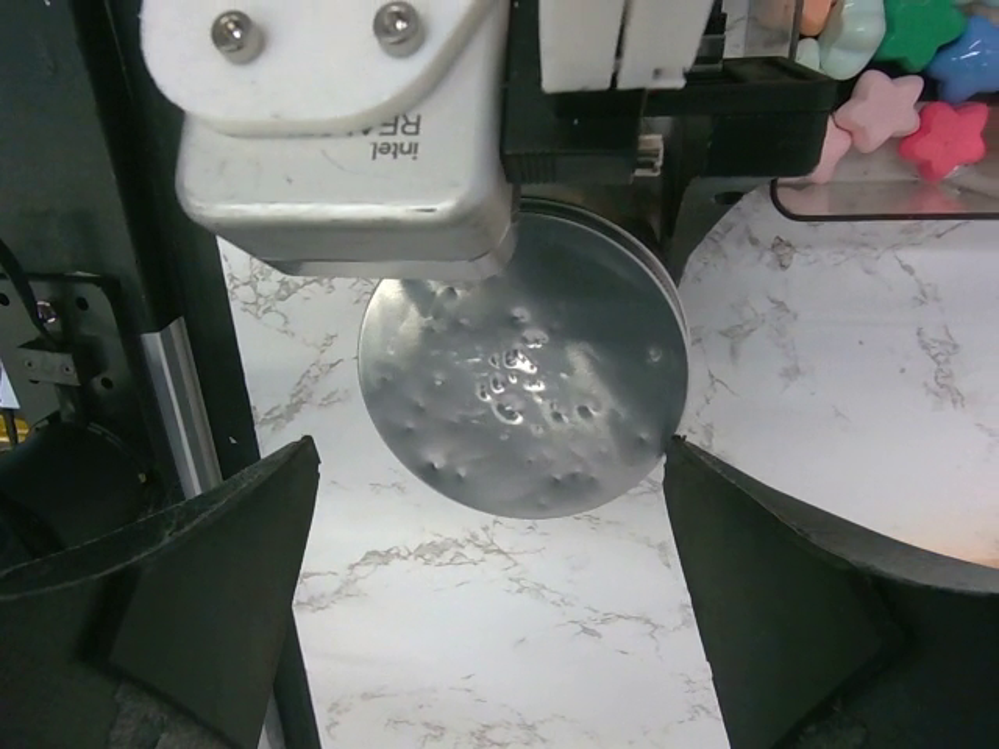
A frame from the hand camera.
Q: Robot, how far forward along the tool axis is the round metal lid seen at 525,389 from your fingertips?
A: Approx. 1.6 cm.
